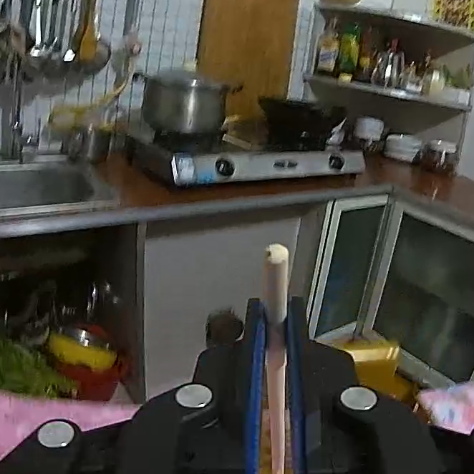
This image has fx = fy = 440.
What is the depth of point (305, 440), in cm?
6.9
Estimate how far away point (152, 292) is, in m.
1.098
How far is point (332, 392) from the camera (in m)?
0.081
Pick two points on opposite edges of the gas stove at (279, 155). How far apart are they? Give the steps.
Physical size ≈ 76.4 cm
Endpoints: (127, 154), (363, 157)
Size in pixels = √((363 - 127)² + (157 - 154)²) = 236 px
